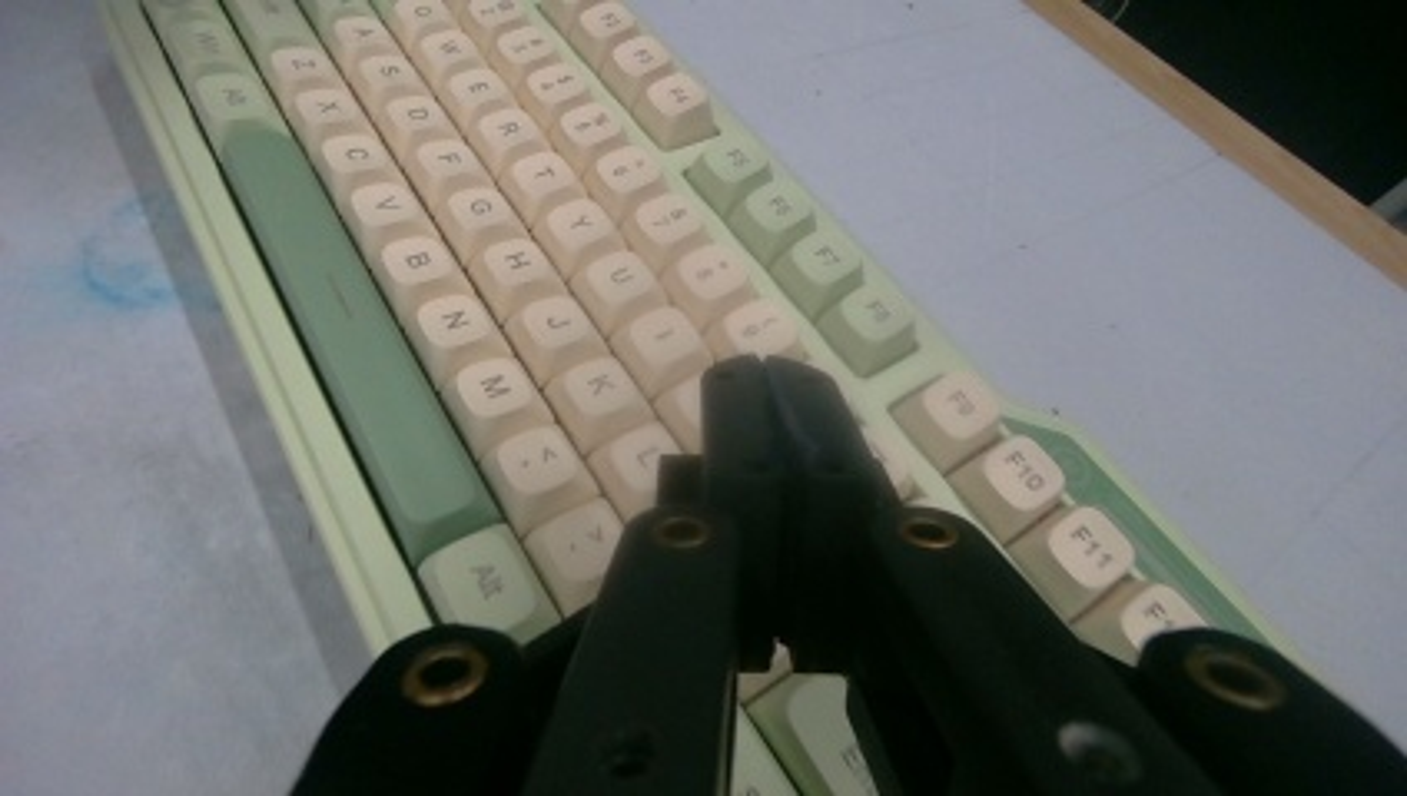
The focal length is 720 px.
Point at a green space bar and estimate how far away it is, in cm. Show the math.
Location: (416, 465)
Opposite edges: (310, 355), (390, 315)
Size in pixels = √((390 - 310)² + (355 - 315)²) = 89 px
Physical size ≈ 1.7 cm
Depth = focal length × physical size / size in pixels = 720 × 1.7 / 89 = 13.8 cm
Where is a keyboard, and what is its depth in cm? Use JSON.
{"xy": [506, 233], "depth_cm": 17.0}
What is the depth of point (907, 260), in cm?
24.0
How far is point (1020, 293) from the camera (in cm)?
24.3
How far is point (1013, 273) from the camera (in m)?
0.248
